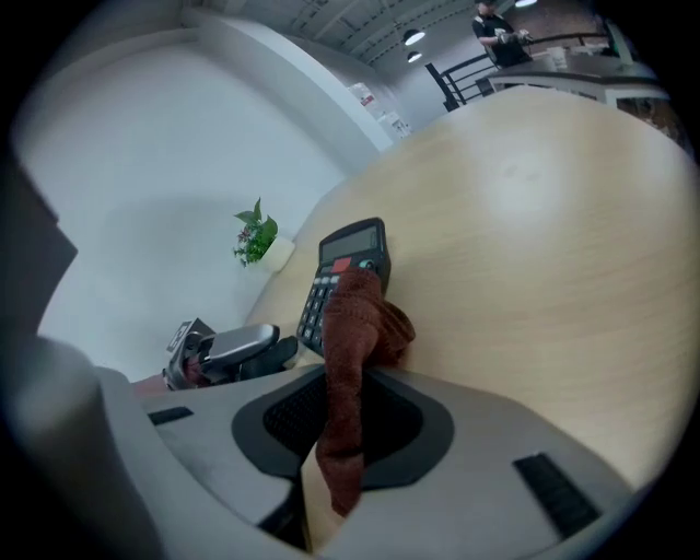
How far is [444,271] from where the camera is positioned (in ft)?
0.422

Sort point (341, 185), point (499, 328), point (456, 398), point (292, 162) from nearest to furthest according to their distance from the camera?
point (456, 398), point (499, 328), point (341, 185), point (292, 162)

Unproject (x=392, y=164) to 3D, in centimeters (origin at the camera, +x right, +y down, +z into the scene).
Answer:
(11.5, -31.5, 39.2)

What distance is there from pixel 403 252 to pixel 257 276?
0.584m

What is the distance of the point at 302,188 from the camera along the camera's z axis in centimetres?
79.5

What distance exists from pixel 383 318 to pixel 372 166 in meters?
0.603

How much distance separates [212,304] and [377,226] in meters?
0.601

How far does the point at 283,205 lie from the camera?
70.8cm

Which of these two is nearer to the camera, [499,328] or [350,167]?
[499,328]

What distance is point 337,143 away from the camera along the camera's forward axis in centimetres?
97.2

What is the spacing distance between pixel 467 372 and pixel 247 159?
98.1 cm

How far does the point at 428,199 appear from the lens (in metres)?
0.199

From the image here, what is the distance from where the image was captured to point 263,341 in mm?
145

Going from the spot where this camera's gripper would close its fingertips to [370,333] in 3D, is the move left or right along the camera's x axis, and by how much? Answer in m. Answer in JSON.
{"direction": "right", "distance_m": 0.019}

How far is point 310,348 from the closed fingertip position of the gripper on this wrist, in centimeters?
6.8

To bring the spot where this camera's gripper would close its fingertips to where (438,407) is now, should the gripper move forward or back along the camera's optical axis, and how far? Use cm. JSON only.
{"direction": "back", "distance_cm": 5.8}

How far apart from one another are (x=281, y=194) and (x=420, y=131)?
0.644 metres

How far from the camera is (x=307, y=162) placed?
33.36 inches

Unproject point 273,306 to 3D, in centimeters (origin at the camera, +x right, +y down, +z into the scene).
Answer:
(-19.1, 7.0, 38.8)

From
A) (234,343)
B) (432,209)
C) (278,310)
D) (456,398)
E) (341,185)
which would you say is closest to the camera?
(456,398)

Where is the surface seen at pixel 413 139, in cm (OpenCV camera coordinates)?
(20.3, -44.4, 41.1)

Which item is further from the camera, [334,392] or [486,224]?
[486,224]

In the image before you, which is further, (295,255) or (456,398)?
(295,255)

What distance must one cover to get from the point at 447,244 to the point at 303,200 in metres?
0.819

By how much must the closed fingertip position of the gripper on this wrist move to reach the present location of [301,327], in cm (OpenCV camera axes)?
(-5.1, 0.5, 7.8)

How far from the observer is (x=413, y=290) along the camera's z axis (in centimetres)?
14.1

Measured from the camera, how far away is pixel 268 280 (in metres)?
0.595
